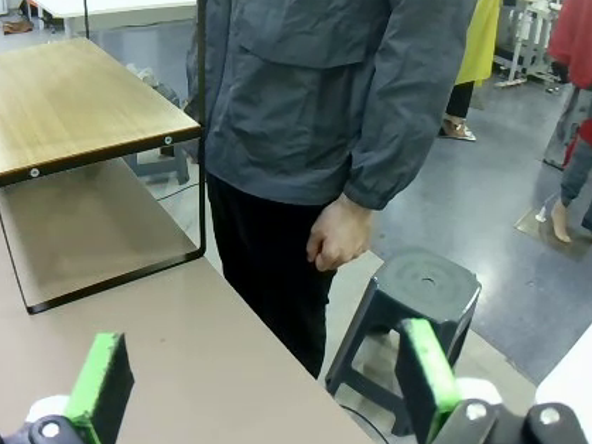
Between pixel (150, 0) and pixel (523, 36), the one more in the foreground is pixel (150, 0).
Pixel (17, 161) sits 0.39 meters from the camera.
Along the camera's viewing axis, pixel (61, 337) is 0.45 meters out.
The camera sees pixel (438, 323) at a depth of 1.17 meters.
